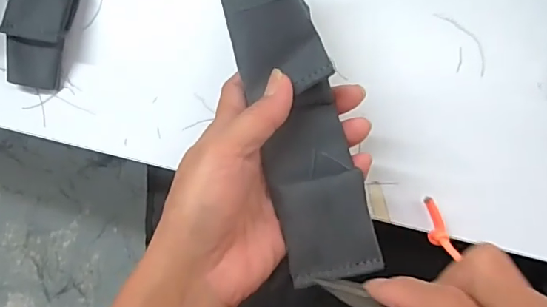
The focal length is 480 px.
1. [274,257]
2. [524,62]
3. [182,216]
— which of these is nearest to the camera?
[182,216]

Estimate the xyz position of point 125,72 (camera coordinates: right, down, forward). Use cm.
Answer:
(-11.0, -6.0, 34.4)

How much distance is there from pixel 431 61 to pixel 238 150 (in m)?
0.18

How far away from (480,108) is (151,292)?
246mm

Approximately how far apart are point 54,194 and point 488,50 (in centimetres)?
104.3

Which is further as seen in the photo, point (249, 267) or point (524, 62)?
point (524, 62)

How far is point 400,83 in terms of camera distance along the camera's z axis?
341mm

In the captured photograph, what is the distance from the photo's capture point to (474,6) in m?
0.34

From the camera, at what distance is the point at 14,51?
327 millimetres

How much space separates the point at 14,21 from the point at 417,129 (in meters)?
0.29

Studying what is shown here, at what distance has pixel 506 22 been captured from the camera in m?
0.34

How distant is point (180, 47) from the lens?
34.0cm

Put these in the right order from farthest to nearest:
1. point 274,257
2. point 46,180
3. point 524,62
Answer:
1. point 46,180
2. point 524,62
3. point 274,257

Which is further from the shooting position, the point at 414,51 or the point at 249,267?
the point at 414,51

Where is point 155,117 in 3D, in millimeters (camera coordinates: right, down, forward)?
(-86, -26, 342)

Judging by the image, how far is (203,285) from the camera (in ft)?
0.71

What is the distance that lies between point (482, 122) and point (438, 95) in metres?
0.03

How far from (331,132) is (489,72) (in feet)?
0.46

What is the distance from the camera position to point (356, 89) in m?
0.27

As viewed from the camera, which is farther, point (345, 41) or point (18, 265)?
point (18, 265)

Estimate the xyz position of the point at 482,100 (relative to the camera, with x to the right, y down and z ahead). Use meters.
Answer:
(0.137, -0.035, 0.339)

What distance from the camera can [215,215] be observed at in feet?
0.70

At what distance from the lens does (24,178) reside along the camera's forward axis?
1.11m
